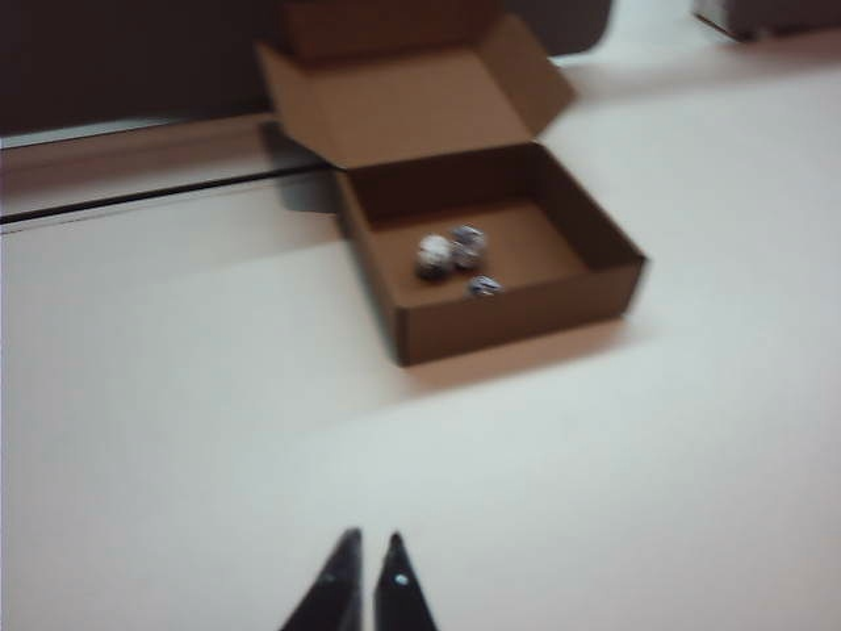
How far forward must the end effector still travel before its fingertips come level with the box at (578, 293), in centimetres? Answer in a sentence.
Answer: In the gripper's forward direction, the gap from the tips to the box at (578, 293) measures 35.0 cm.
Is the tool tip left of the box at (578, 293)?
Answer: Yes
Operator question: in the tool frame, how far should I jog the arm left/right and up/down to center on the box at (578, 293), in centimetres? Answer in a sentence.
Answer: The sideways and vertical offset from the gripper's axis to the box at (578, 293) is 12.0 cm right and 12.9 cm down.
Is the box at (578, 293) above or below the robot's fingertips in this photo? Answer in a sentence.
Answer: In the photo, the box at (578, 293) is above the robot's fingertips.
